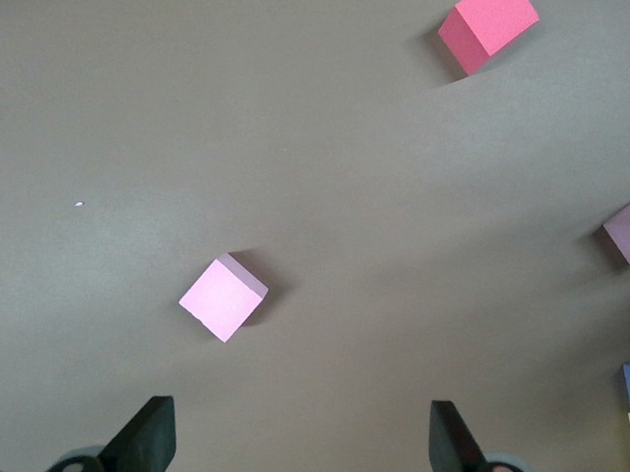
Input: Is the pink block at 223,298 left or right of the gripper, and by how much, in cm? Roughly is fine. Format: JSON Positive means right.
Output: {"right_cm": -10}
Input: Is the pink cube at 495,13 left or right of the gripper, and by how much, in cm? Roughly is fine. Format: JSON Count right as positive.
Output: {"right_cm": 17}
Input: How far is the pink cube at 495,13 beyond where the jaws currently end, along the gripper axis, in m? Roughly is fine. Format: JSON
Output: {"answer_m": 0.27}
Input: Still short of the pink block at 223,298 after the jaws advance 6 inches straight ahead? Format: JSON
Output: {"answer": true}
